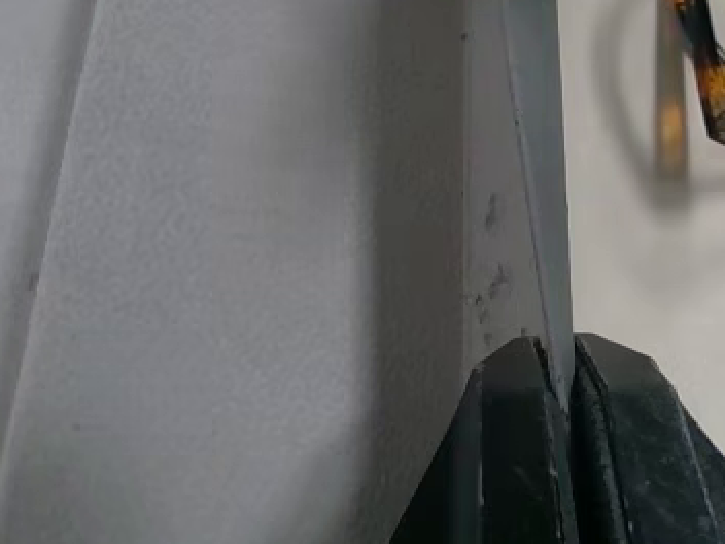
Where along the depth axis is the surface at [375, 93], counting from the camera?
~128mm
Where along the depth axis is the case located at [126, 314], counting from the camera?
~106mm
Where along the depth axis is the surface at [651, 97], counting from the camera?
~138mm
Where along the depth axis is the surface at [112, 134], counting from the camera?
~118mm
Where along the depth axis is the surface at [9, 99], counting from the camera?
~130mm
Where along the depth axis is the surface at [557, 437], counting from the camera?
~71mm
